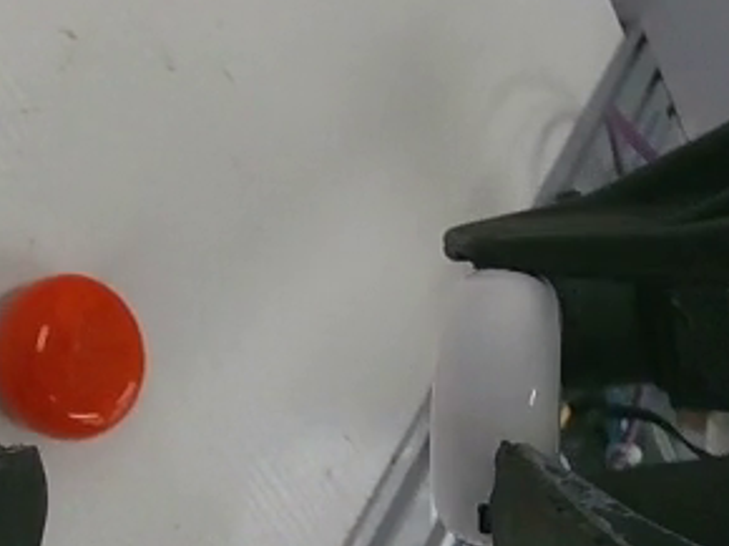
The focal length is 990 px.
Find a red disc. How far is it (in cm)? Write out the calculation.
Pixel: (66, 338)
Opposite edges: (67, 275), (67, 436)
Size in pixels = 436 - 275 = 161 px
Real size ~ 4.6 cm
Distance from the camera = focal length * real size / size in pixels = 990 * 4.6 / 161 = 28.3 cm
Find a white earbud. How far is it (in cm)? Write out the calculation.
Pixel: (496, 381)
Opposite edges: (431, 410), (559, 410)
Size in pixels = 559 - 431 = 128 px
Real size ~ 2.1 cm
Distance from the camera = focal length * real size / size in pixels = 990 * 2.1 / 128 = 16.2 cm
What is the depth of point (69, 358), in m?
0.282
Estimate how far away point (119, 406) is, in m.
0.293
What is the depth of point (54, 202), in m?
0.308
